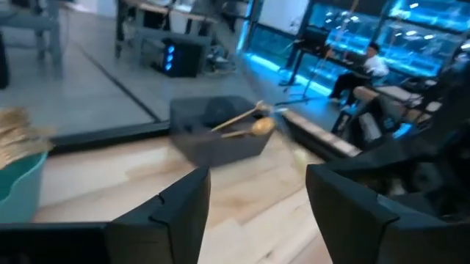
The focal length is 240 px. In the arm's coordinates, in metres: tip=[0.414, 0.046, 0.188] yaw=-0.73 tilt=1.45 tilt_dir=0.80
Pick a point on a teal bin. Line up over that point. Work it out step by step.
Teal bin: pixel (22, 174)
Where the gripper would land: below the picture
Offset right in the picture ≈ -0.197 m
Offset up in the picture ≈ 0.107 m
Picture right, in the arm's axes = (cos(yaw), sin(yaw)) = (cos(-0.73), sin(-0.73)) = (0.745, -0.667)
Picture up, in the arm's axes = (-sin(yaw), cos(yaw)) = (0.667, 0.745)
Move = offset right × picture right + offset up × picture up = -0.197 × (0.745, -0.667) + 0.107 × (0.667, 0.745) = (-0.075, 0.211) m
Goal = tip + move = (0.414, 0.046) + (-0.075, 0.211) = (0.339, 0.257) m
Distance to move = √((-0.075)² + 0.211²) = 0.224 m
Lined up already (within 0.02 m)? 0.224 ≥ 0.02, so no
